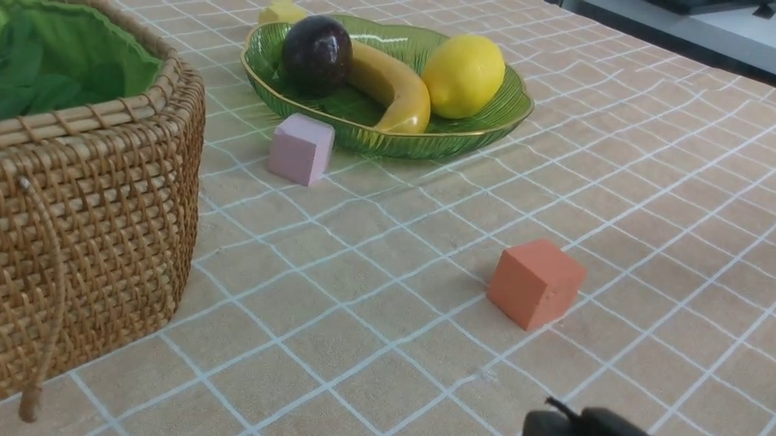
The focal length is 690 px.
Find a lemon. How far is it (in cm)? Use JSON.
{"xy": [464, 71], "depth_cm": 59.3}
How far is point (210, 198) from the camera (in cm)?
49.5
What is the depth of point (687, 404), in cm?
39.0
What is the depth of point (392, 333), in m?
0.405
